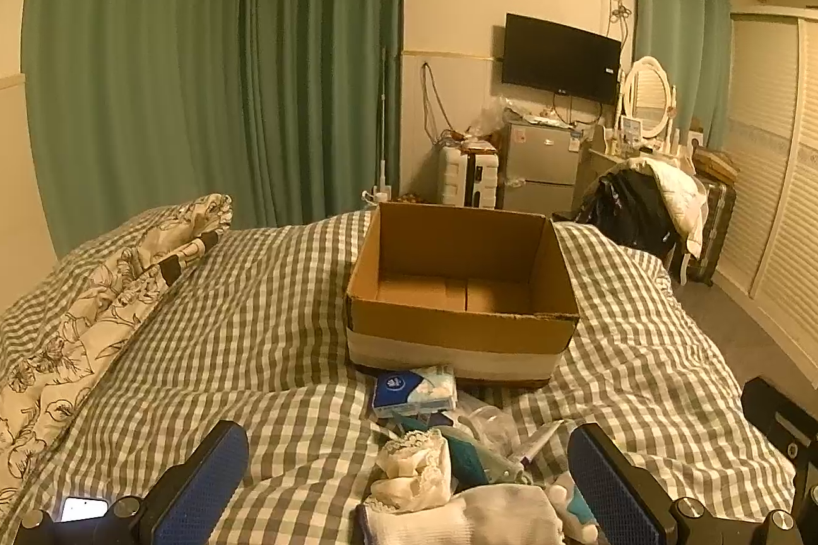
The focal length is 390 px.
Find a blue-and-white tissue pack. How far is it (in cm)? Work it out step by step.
Position in the image: (414, 389)
Edges: (372, 397), (455, 389)
Size in pixels = √((455 - 372)² + (397 - 389)²) = 83 px
Actual size ≈ 7.5 cm
Distance from the camera = focal length × actual size / size in pixels = 390 × 7.5 / 83 = 35.2 cm
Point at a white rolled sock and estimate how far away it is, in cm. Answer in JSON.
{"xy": [464, 533], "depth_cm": 19.8}
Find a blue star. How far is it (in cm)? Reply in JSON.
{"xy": [574, 511], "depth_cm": 20.4}
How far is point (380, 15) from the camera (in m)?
1.704
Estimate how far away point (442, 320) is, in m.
0.333
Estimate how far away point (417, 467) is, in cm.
23.4
